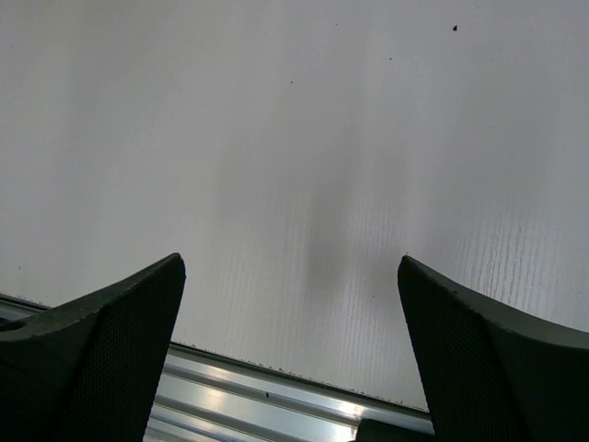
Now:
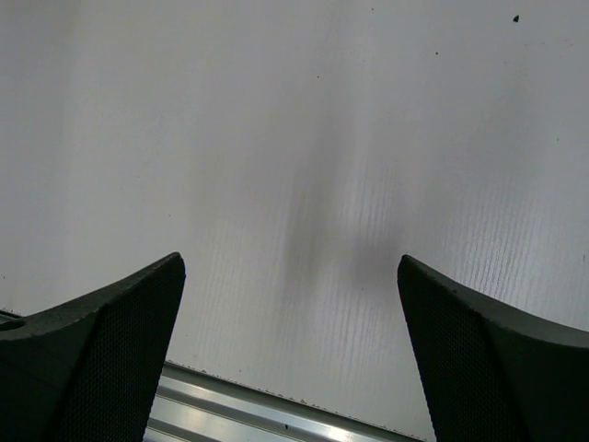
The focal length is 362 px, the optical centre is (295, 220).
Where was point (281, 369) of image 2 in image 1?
[292, 349]
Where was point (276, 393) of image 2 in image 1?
[291, 373]
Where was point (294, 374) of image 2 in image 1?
[305, 353]
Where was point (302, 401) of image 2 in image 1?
[315, 379]
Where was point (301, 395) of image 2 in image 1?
[311, 372]
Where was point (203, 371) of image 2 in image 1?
[220, 353]
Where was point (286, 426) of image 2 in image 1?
[299, 403]
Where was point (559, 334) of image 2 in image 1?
on the gripper
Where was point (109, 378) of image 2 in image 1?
on the gripper
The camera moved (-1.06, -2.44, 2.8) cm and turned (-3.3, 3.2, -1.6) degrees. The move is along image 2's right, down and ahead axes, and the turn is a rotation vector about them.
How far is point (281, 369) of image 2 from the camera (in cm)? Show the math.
In image 1: (292, 349)
Lens distortion: small
With the camera's turn undone = (292, 349) rotated by (3.3, -3.2, 1.6) degrees = (269, 326)
Parallax in y = 326 - 369 = -43 px
Pixels from centre = 326 - 220 = 106 px
Depth = (focal length · move down - pixels from centre · move ahead) / parallax = (362 · (-2.44) - 106 · 2.8) / (-43) = (-883.28 - 296.8) / (-43) = -1180.08 / (-43) = 27.4 cm
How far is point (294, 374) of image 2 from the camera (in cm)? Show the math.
In image 1: (305, 353)
Lens distortion: small
With the camera's turn undone = (305, 353) rotated by (3.3, -3.2, 1.6) degrees = (281, 330)
Parallax in y = 330 - 374 = -44 px
Pixels from centre = 330 - 220 = 110 px
Depth = (focal length · move down - pixels from centre · move ahead) / parallax = (362 · (-2.44) - 110 · 2.8) / (-44) = (-883.28 - 308) / (-44) = -1191.28 / (-44) = 27.1 cm
